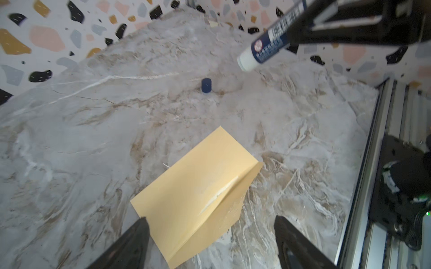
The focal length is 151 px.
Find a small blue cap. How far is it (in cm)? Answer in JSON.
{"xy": [206, 85], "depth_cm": 36.8}
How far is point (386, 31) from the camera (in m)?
0.106
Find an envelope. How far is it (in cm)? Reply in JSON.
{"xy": [193, 193], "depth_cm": 26.9}
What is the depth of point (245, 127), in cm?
33.8
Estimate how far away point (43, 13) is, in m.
0.347
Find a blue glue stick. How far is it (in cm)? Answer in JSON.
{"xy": [268, 41], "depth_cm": 15.2}
